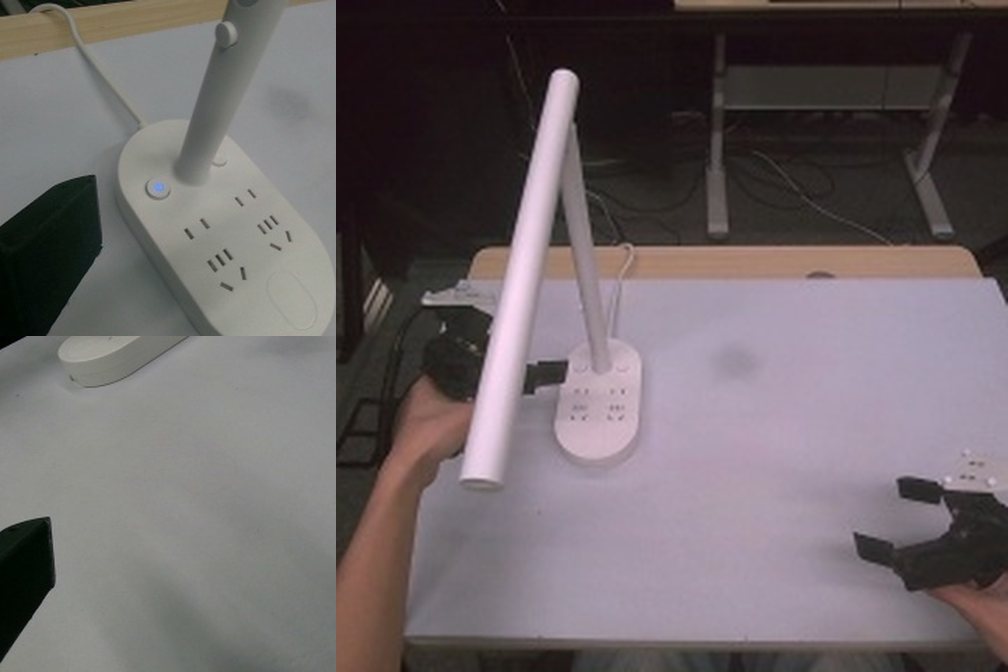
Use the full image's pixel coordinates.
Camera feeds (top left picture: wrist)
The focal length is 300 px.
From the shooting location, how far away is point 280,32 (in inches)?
15.86

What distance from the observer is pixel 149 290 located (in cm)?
19.5

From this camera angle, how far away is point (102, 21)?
0.375 metres

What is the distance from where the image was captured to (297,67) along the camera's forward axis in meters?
0.363

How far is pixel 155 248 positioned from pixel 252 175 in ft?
0.292

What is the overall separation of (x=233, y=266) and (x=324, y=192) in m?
0.135

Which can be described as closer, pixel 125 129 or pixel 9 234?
pixel 9 234

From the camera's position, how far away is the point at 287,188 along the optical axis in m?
0.256

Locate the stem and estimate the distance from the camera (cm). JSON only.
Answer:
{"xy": [219, 98], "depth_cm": 14.6}

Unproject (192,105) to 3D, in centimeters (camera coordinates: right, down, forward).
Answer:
(2.5, -6.0, 29.4)

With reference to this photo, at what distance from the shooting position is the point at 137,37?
13.38 inches

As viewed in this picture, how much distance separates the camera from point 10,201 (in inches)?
8.49

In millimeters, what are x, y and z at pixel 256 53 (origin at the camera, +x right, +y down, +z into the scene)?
(38, -48, 124)

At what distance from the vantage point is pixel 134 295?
0.630 feet

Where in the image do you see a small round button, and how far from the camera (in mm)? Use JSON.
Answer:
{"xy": [157, 188], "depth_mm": 200}

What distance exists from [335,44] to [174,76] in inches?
10.75

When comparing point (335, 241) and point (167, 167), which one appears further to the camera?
point (335, 241)

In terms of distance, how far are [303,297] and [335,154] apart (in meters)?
0.171

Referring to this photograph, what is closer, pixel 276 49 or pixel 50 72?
pixel 50 72
